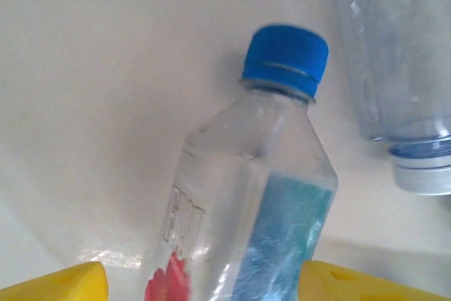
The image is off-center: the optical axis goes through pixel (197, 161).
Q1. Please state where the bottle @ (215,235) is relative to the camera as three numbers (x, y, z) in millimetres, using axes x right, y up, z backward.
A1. (6, -23, -97)

